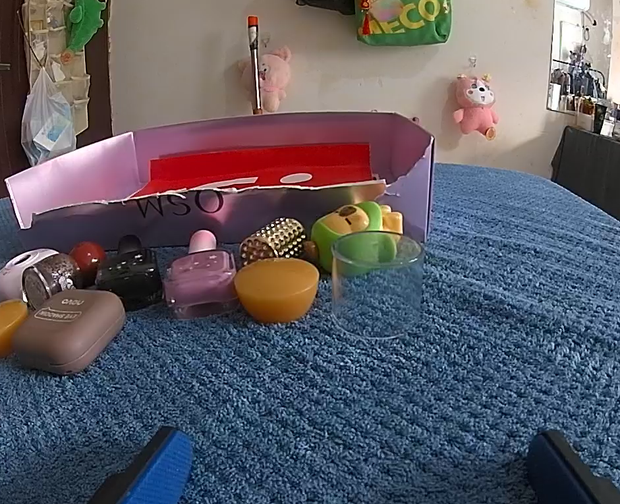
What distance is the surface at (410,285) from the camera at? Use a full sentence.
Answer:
Relative to the camera, the surface at (410,285) sits at a depth of 159 mm.
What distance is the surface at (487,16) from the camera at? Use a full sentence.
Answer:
Relative to the camera, the surface at (487,16) sits at a depth of 1248 mm.
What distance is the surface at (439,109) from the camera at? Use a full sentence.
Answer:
Relative to the camera, the surface at (439,109) sits at a depth of 1410 mm.
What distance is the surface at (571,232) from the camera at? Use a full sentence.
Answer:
Relative to the camera, the surface at (571,232) sits at a depth of 276 mm.
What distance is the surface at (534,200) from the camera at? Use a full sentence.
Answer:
Relative to the camera, the surface at (534,200) sits at a depth of 362 mm.
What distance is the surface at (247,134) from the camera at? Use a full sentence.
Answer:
Relative to the camera, the surface at (247,134) sits at a depth of 443 mm.
